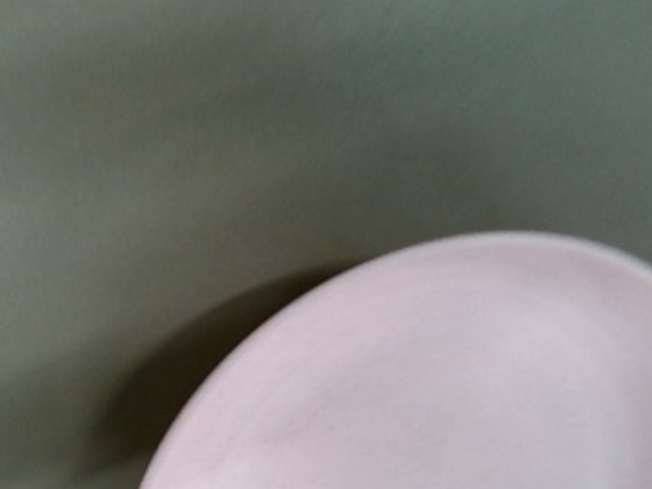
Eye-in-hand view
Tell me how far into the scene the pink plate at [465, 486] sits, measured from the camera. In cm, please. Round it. 24 cm.
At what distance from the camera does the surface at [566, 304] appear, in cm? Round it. About 24 cm.
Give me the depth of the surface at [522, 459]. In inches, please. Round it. About 10 in.
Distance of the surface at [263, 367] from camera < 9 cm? No
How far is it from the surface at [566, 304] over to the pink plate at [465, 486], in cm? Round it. ~7 cm
